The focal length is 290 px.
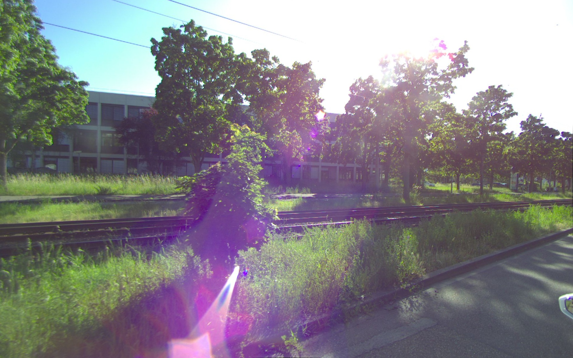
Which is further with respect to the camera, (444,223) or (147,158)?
(147,158)

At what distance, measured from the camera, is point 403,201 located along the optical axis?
64.5 ft

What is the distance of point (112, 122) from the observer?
45108 millimetres

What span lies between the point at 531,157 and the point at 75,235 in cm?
4183

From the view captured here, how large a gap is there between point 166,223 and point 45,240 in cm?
367

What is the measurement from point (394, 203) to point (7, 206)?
1892 centimetres

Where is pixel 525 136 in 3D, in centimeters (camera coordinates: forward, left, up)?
(3350, -2701, 491)

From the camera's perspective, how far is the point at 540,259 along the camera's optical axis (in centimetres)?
585

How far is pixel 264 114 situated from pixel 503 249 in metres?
10.6

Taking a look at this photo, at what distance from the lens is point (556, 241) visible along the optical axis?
788cm

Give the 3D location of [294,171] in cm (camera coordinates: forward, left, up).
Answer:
(5328, -105, 174)

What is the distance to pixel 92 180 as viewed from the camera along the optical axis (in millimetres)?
27258

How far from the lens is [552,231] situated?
8.87 metres

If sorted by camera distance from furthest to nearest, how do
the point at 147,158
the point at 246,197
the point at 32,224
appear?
the point at 147,158 > the point at 32,224 > the point at 246,197

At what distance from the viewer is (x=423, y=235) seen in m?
5.82

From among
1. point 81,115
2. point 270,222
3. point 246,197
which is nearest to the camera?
point 246,197

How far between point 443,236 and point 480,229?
1979 millimetres

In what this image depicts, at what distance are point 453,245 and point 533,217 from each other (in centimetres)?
611

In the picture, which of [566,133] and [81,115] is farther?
[566,133]

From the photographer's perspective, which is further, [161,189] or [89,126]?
[89,126]

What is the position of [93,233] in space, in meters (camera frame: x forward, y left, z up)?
(8.30, 5.51, -1.41)

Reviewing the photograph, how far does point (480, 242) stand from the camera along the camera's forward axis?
21.8 feet

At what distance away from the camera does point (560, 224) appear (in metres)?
10.1
